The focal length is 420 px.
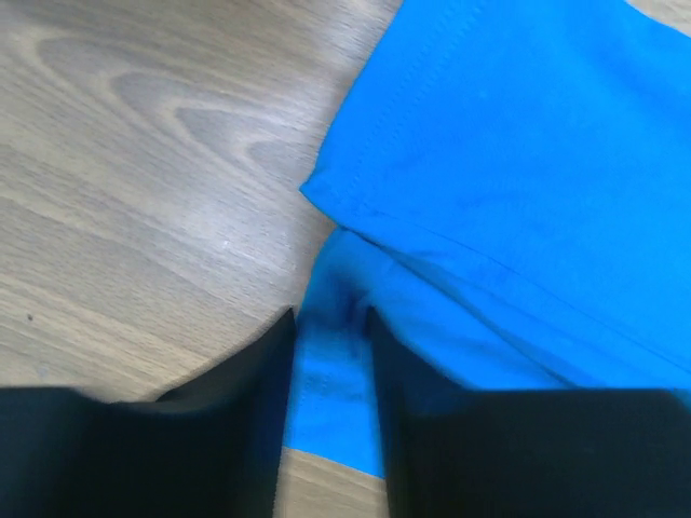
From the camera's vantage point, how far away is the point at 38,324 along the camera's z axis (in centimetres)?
17.8

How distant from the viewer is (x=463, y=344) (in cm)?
16.6

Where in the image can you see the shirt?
[518, 162]

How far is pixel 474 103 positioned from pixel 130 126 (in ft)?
0.388

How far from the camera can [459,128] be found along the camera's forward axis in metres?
0.137

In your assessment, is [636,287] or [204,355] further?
[204,355]

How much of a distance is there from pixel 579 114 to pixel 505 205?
0.036 metres

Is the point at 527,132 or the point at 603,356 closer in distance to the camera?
the point at 527,132

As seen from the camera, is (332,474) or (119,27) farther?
(332,474)

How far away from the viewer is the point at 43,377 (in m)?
0.187

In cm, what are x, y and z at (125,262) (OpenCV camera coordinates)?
(-8.8, -0.1, 16.6)

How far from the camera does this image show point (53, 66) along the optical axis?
0.143 m

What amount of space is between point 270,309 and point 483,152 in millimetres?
98

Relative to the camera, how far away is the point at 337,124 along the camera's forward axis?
0.454 feet

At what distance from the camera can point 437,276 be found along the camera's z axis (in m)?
0.155

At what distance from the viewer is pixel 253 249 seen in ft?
0.530

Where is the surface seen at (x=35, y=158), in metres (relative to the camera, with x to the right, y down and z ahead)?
(-0.115, -0.039, 0.154)

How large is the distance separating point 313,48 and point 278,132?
30 millimetres
